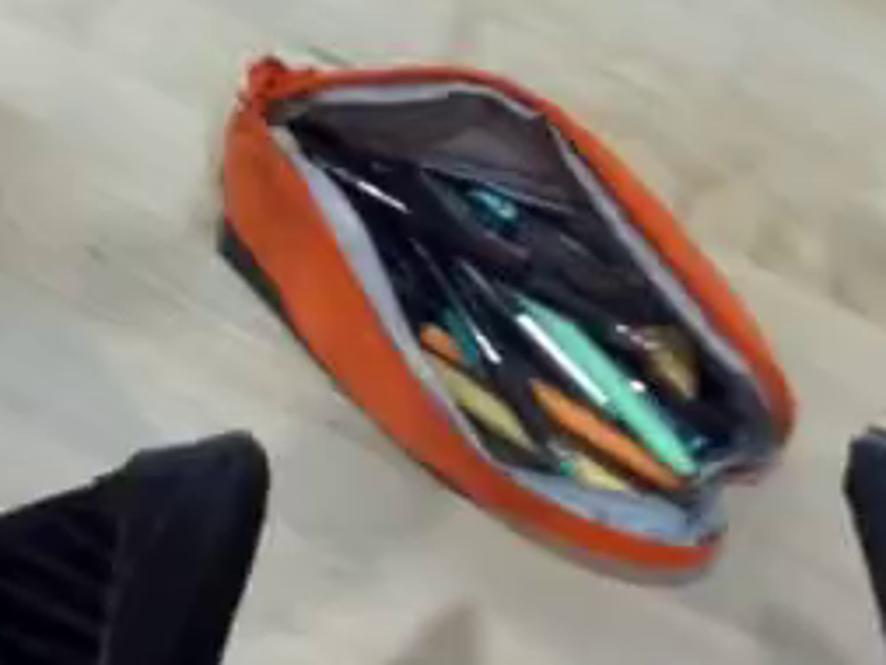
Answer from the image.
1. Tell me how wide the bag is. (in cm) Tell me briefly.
The span of the bag from edge to edge is 13 cm.
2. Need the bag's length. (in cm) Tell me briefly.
The longest measurement of the bag is around 22 cm.
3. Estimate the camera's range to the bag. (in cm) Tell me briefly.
The distance between the lens and the bag is 46 cm.
